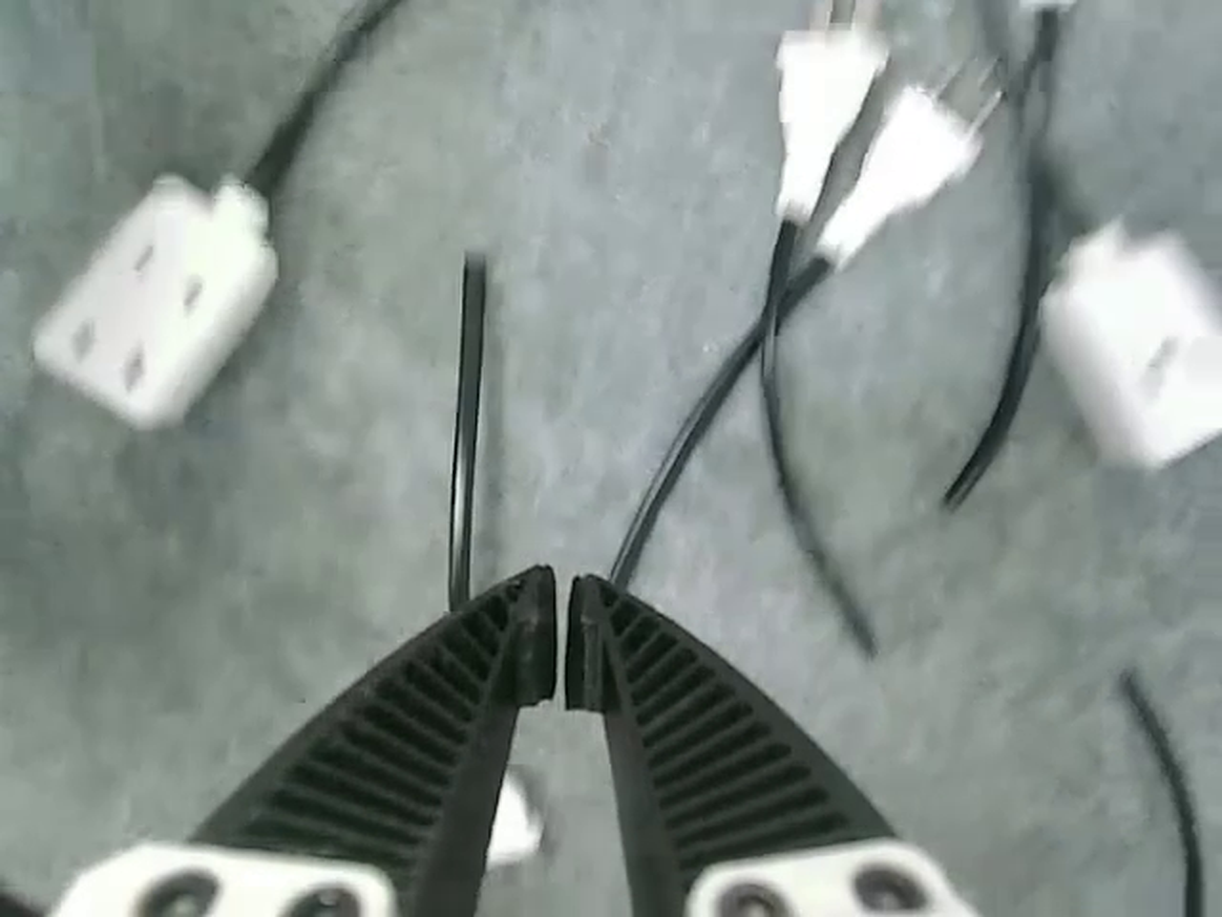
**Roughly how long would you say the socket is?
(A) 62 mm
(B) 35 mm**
A

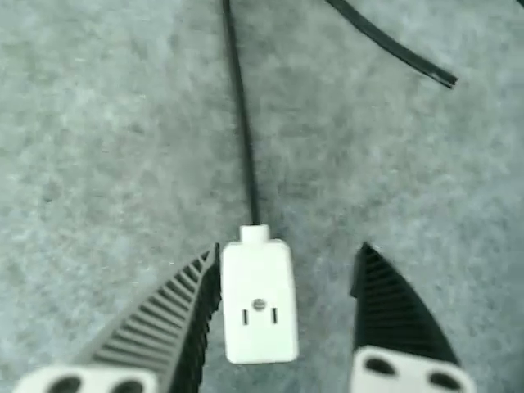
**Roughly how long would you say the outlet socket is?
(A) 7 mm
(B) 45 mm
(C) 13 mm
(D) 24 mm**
B

